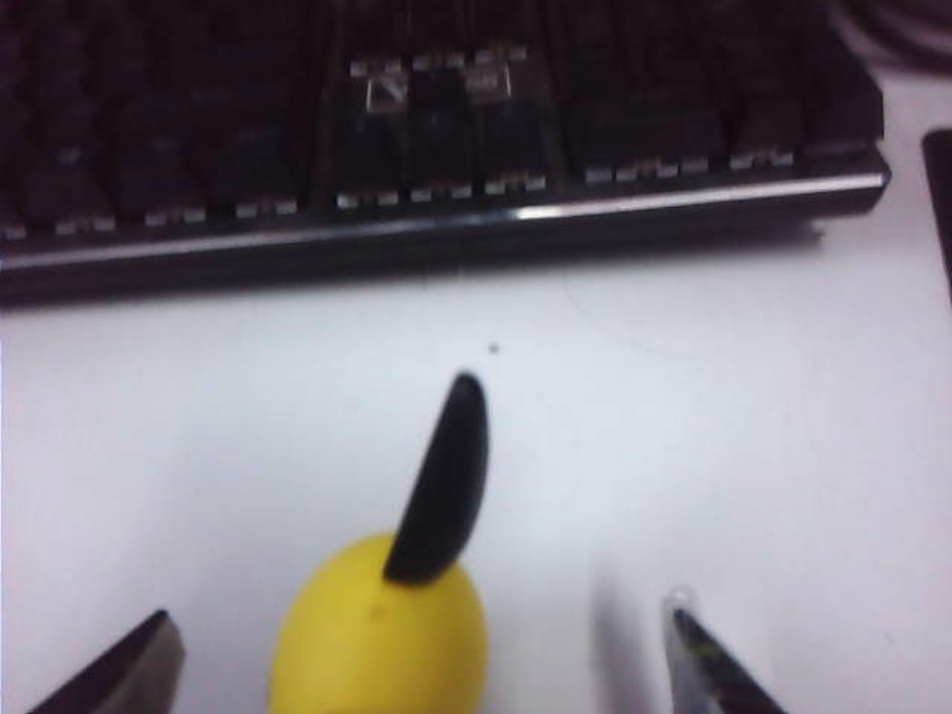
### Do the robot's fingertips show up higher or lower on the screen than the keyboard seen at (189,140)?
In the photo, the robot's fingertips appear lower than the keyboard seen at (189,140).

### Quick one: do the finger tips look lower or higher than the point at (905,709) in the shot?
The finger tips are higher in the shot.

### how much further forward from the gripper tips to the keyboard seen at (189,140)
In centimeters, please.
Something like 11.2 cm.

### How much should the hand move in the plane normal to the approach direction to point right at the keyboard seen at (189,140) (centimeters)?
Move 6.8 cm to the left and 3.8 cm up.

